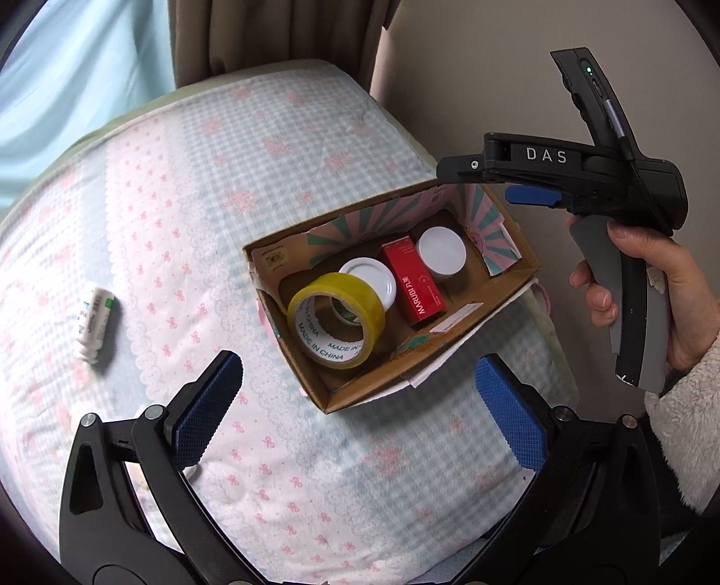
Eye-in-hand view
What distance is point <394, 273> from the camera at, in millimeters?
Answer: 341 mm, roughly.
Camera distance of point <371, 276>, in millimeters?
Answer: Approximately 312 mm.
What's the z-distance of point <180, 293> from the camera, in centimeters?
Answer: Somewhere near 31.2 cm.
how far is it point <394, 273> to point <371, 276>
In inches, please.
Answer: Close to 1.7 in.
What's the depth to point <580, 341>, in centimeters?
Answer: 50.0 cm or so.
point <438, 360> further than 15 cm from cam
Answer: Yep.
